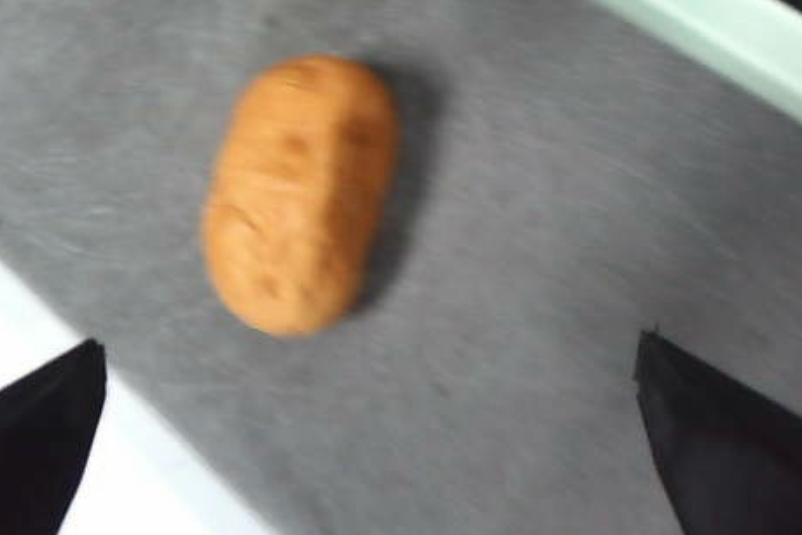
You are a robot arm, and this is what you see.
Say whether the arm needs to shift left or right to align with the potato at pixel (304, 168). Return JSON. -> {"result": "left"}
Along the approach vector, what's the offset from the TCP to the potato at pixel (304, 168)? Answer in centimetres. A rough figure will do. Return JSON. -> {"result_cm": 12}
